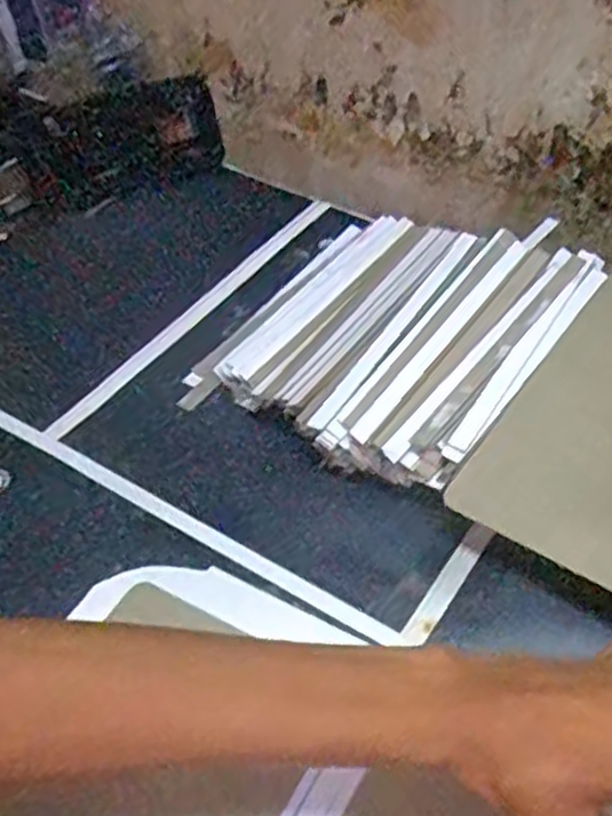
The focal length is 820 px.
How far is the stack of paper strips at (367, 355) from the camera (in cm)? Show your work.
Opposite edges: (548, 220), (348, 471)
Actual size ≈ 23.3 cm
Apparent size = √((548 − 348)² + (471 − 220)²) = 321 px
Depth = focal length × actual size / apparent size = 820 × 23.3 / 321 = 59.5 cm
